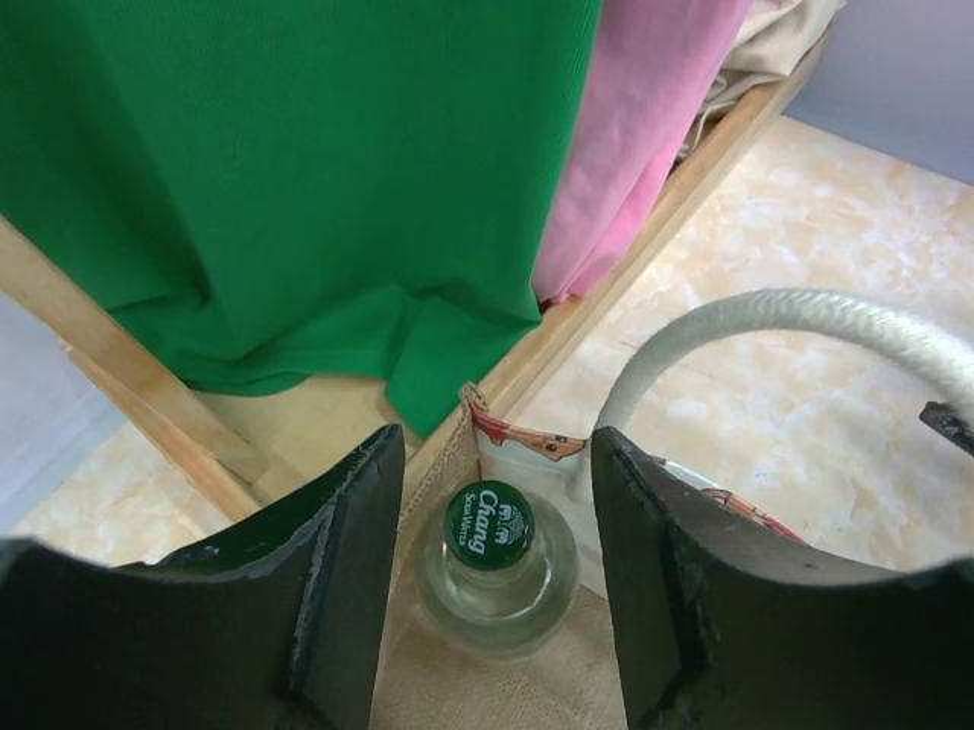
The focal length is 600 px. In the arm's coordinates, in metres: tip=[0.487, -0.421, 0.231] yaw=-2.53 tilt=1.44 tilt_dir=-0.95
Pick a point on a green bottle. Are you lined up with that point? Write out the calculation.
Green bottle: pixel (498, 555)
Where the gripper would land if it went straight down: (508, 490)
Gap right in the picture ≈ -0.004 m
Gap up in the picture ≈ -0.019 m
Picture right, in the arm's axes = (cos(yaw), sin(yaw)) = (cos(-2.53), sin(-2.53)) = (-0.819, -0.574)
Picture up, in the arm's axes = (-sin(yaw), cos(yaw)) = (0.574, -0.819)
Move = gap right · picture right + gap up · picture up = -0.004 · (-0.819, -0.574) + (-0.019) · (0.574, -0.819) = (-0.008, 0.018) m
New position = tip + move = (0.487, -0.421) + (-0.008, 0.018) = (0.479, -0.403) m
Distance to move = √((-0.008)² + 0.018²) = 0.01970 m
Lined up (within 0.02 m)? 0.01970 < 0.02, so yes
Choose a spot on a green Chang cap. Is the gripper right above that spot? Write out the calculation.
Green Chang cap: pixel (489, 523)
Where the gripper would land if it went straight down: (508, 490)
Gap right in the picture ≈ -0.006 m
Gap up in the picture ≈ -0.010 m
Picture right, in the arm's axes = (cos(yaw), sin(yaw)) = (cos(-2.53), sin(-2.53)) = (-0.819, -0.574)
Picture up, in the arm's axes = (-sin(yaw), cos(yaw)) = (0.574, -0.819)
Move = gap right · picture right + gap up · picture up = -0.006 · (-0.819, -0.574) + (-0.010) · (0.574, -0.819) = (-0.001, 0.012) m
New position = tip + move = (0.487, -0.421) + (-0.001, 0.012) = (0.486, -0.409) m
Distance to move = √((-0.001)² + 0.012²) = 0.012 m
Lined up (within 0.02 m)? 0.012 < 0.02, so yes
